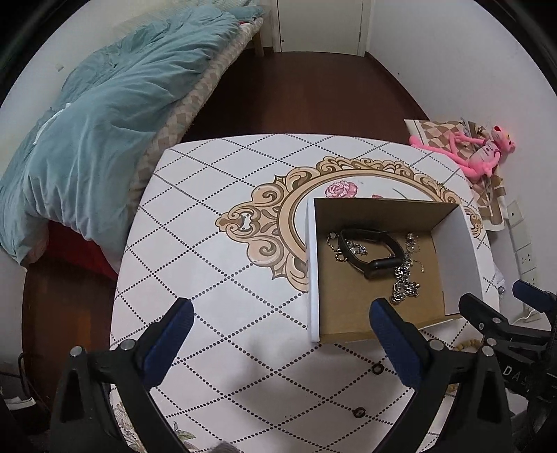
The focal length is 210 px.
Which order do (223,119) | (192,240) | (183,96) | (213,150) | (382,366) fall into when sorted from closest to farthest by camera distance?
1. (382,366)
2. (192,240)
3. (213,150)
4. (183,96)
5. (223,119)

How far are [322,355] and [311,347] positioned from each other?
15 mm

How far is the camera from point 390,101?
1102 mm

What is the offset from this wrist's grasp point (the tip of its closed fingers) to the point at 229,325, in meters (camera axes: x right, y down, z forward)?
(-0.053, 0.059, 0.078)

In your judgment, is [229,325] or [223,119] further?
[223,119]

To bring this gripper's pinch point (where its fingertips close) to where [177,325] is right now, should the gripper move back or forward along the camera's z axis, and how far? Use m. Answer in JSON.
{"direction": "back", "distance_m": 0.043}

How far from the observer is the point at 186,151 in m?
0.323

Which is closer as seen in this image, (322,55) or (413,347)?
(413,347)

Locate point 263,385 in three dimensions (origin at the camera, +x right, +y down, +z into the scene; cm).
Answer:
(-1.7, 15.2, 18.1)

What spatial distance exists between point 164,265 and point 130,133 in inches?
9.07

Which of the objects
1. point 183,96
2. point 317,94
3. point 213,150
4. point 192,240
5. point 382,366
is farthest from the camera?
point 317,94

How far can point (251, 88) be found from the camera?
119.1cm

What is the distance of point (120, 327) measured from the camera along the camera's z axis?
206 mm

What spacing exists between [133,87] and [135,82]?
2.2cm

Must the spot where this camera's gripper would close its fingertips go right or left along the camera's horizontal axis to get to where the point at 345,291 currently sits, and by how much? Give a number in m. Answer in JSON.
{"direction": "right", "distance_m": 0.070}

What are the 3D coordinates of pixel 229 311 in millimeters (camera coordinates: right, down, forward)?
(-55, 79, 215)

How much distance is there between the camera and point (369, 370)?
18.0 cm

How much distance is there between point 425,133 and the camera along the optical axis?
2.068ft

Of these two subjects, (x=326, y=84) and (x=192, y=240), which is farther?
(x=326, y=84)

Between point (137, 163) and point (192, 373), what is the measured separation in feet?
1.094

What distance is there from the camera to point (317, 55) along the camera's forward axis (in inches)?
58.41

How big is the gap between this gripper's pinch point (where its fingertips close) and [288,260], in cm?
10.6

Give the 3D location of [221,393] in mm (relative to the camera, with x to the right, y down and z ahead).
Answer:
(-62, 166, 177)

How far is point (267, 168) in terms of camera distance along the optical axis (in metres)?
0.292

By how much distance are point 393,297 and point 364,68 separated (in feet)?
6.717

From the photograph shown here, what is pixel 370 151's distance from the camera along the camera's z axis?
0.299 m

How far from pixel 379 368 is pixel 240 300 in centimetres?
17.0
